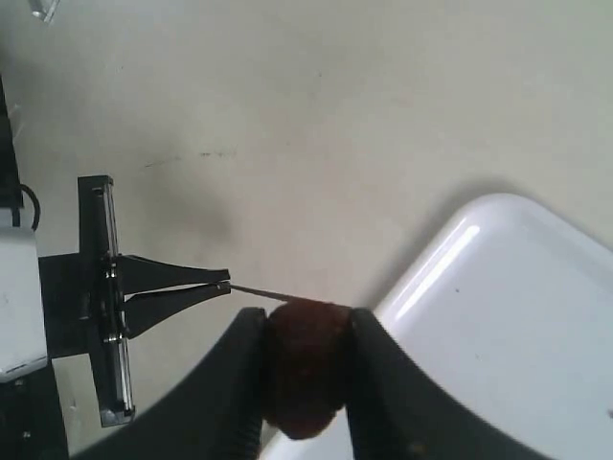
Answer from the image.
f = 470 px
<question>Is the separation between point (106, 119) and the camera under 100 centimetres? Return a boolean.</question>
<answer>True</answer>
<question>Point (445, 167) or point (306, 90), farther from camera?</question>
<answer>Point (306, 90).</answer>
<question>i need the depth for point (533, 117)</question>
<answer>~25.9 centimetres.</answer>
<question>Could you work out the distance between point (533, 117) and point (320, 149)?</question>
<answer>~15.3 centimetres.</answer>
<question>Point (120, 80) or point (320, 149), which one's closer?</question>
<answer>Point (320, 149).</answer>
<question>Determine the distance from point (106, 119) to point (120, 80).</question>
<answer>~5.7 centimetres.</answer>
